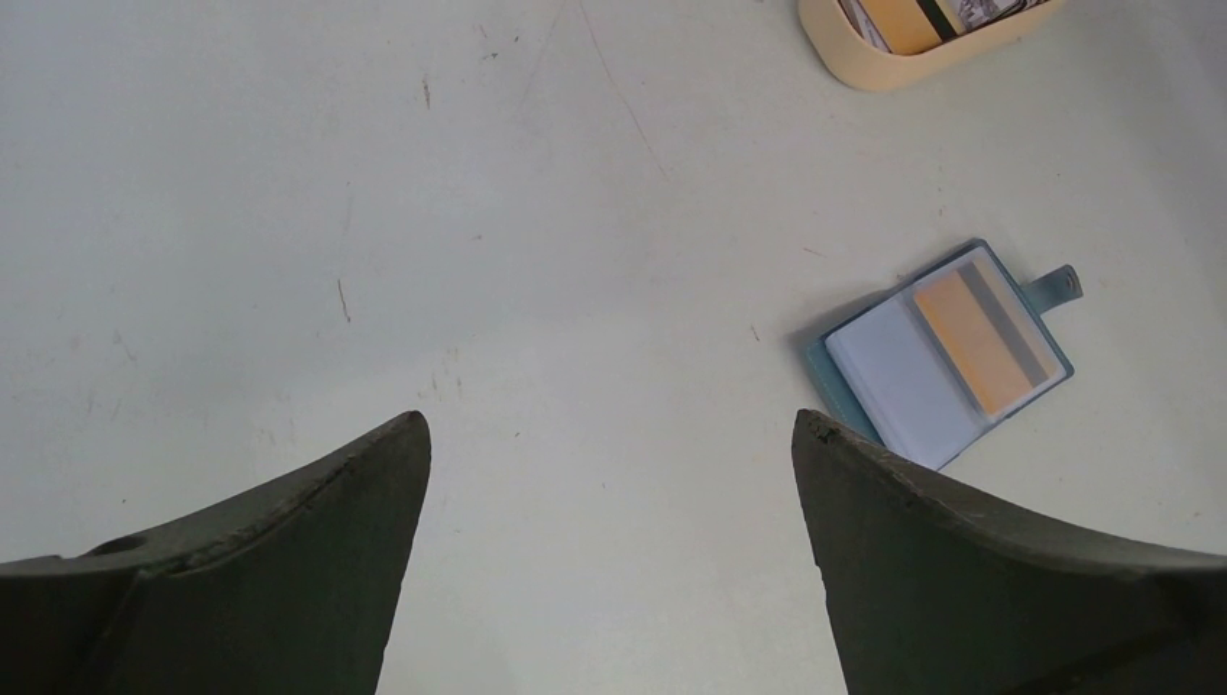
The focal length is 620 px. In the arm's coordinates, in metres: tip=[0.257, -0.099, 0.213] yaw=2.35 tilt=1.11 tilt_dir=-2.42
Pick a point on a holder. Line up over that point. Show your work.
Holder: at (948, 355)
Where the gripper would land: (576, 462)
Offset right in the picture ≈ 0.224 m
Offset up in the picture ≈ 0.061 m
Picture right, in the arm's axes = (cos(yaw), sin(yaw)) = (cos(2.35), sin(2.35)) = (-0.703, 0.711)
Picture up, in the arm's axes = (-sin(yaw), cos(yaw)) = (-0.711, -0.703)
Move = offset right · picture right + offset up · picture up = 0.224 · (-0.703, 0.711) + 0.061 · (-0.711, -0.703) = (-0.201, 0.116) m
New position = tip + move = (0.257, -0.099) + (-0.201, 0.116) = (0.056, 0.017) m
Distance to move = √((-0.201)² + 0.116²) = 0.232 m
Already lined up (within 0.02 m)? 0.232 ≥ 0.02, so no
